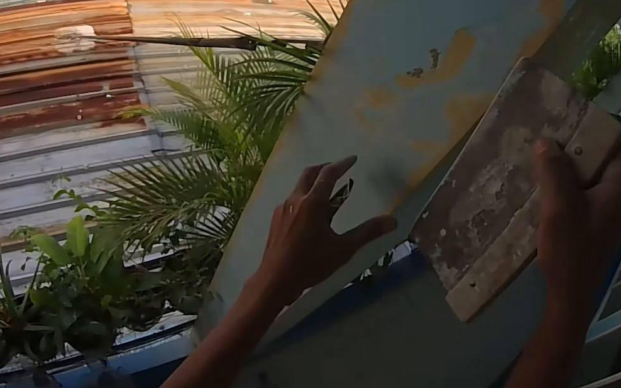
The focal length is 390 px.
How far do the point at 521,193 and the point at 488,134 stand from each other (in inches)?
2.28

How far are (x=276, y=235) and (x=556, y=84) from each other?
0.290 m

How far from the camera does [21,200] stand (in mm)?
2178

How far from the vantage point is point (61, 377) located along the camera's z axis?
3.845 ft

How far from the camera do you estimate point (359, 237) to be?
384 mm

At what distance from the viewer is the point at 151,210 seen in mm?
998

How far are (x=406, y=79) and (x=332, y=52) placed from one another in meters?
0.125

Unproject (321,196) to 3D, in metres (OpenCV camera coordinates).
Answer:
(0.011, 0.002, 0.383)

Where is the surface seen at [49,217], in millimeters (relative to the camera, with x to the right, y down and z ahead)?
(-1928, 233, 2398)

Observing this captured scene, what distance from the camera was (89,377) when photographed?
4.025 ft

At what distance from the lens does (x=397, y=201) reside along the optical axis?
17.66 inches

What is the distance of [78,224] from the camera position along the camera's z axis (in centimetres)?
113.8

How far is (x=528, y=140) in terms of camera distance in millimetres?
259

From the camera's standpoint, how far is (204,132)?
1.350m

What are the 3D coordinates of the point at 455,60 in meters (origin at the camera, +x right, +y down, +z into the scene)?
(0.138, -0.124, 0.333)

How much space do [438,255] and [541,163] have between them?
136mm
